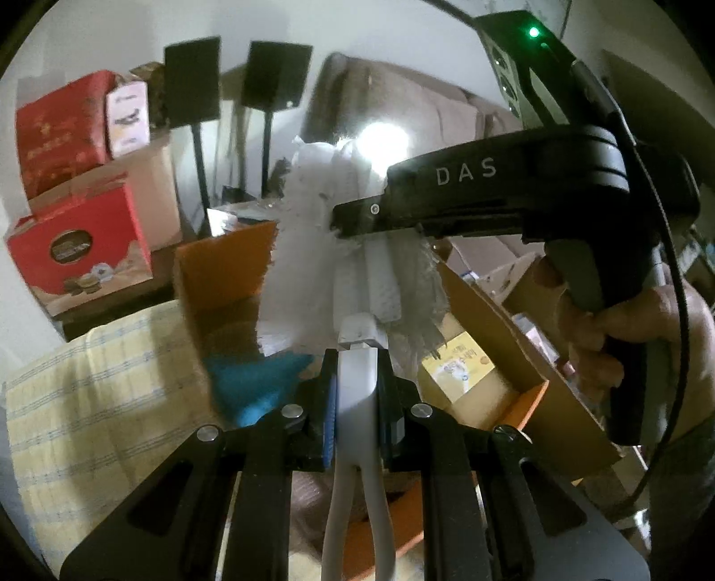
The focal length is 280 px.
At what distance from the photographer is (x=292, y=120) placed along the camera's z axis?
2.871 feet

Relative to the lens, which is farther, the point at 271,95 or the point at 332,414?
the point at 271,95

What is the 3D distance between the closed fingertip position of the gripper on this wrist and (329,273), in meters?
0.044

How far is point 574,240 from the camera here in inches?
3.22

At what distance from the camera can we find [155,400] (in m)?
0.202

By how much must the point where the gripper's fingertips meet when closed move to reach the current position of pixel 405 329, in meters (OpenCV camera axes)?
(0.025, -0.015, 0.005)

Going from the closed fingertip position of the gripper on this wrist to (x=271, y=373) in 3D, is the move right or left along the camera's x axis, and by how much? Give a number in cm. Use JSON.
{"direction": "left", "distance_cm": 5.9}

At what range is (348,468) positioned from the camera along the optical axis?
76 mm

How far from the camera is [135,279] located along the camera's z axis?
0.473 m

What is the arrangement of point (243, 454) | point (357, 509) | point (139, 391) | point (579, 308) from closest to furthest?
point (243, 454) < point (579, 308) < point (357, 509) < point (139, 391)

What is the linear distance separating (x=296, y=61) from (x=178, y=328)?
73.6 cm

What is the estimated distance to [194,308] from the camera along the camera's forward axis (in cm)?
27.1

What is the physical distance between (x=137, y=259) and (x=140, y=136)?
0.271 metres

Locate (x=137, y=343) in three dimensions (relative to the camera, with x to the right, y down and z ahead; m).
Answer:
(-0.243, 0.060, 0.234)

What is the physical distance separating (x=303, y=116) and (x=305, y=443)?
1.085m

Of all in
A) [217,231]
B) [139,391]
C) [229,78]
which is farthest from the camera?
[229,78]

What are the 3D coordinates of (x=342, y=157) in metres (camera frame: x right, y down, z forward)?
(-0.008, -0.082, 0.158)

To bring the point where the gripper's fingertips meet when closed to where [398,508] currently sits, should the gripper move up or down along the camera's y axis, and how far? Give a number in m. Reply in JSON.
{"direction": "down", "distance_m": 0.137}

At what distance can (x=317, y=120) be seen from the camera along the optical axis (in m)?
0.880

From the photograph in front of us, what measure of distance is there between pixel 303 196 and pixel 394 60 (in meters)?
1.119

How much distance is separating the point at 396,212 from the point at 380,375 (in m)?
0.066

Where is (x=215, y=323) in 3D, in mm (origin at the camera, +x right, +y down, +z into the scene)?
(-154, 38, 277)

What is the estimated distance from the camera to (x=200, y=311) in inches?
10.99

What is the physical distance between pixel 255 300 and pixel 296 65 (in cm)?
68.9

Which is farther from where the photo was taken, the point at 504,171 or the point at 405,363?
the point at 405,363

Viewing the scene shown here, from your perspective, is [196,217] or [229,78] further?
[196,217]

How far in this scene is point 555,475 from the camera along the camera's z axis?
4.2 cm
